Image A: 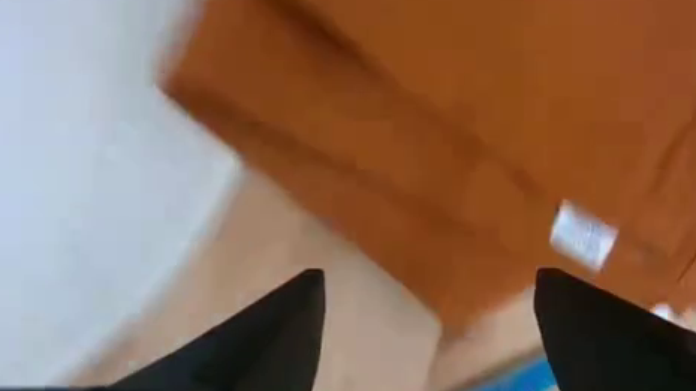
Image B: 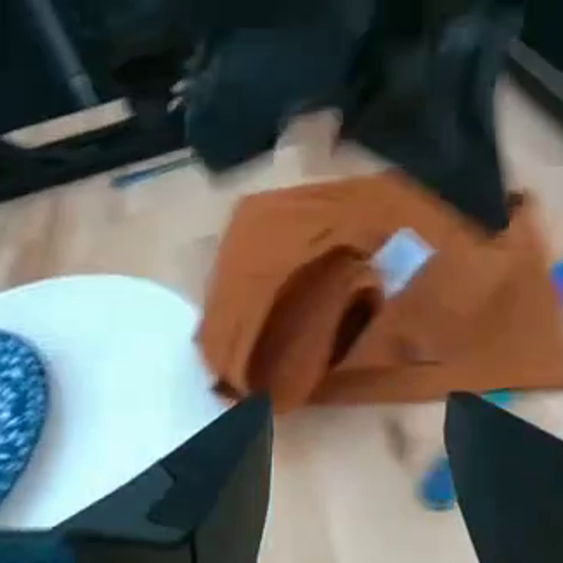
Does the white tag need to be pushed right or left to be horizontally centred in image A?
Left.

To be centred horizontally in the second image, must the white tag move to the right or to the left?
Left.

